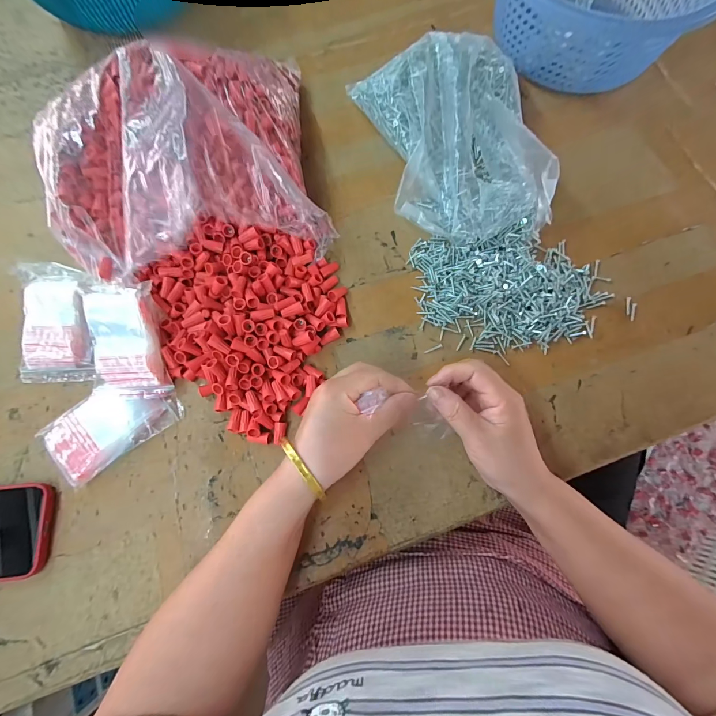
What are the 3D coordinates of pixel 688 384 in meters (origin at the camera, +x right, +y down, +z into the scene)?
(0.340, 0.028, 0.356)

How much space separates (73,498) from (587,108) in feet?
2.46

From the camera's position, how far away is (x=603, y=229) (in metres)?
0.42

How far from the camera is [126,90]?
0.35 metres

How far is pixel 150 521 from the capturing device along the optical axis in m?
0.33

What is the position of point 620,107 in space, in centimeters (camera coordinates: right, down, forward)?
(34.6, -32.9, 46.7)

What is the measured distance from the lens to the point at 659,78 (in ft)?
1.56

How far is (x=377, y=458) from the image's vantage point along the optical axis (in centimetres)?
34.3

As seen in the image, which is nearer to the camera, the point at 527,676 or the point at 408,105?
the point at 527,676

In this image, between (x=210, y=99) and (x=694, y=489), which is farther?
(x=694, y=489)

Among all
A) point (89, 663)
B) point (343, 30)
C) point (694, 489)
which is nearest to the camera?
point (89, 663)

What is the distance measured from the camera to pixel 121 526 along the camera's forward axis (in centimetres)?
32.5

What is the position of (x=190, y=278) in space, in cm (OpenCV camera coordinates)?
(-17.5, -8.2, 36.6)

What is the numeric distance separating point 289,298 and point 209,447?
16.9 centimetres

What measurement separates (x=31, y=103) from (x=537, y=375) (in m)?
0.71

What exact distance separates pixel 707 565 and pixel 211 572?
4.156 ft

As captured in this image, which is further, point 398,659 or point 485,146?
point 485,146

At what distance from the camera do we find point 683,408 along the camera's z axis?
13.76 inches

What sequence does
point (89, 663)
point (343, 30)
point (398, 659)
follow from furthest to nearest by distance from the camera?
point (343, 30) → point (89, 663) → point (398, 659)

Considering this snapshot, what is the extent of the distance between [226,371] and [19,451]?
22.2 cm

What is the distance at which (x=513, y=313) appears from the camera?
14.63 inches

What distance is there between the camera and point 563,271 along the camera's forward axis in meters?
0.39

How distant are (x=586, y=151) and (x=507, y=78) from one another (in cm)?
13.6
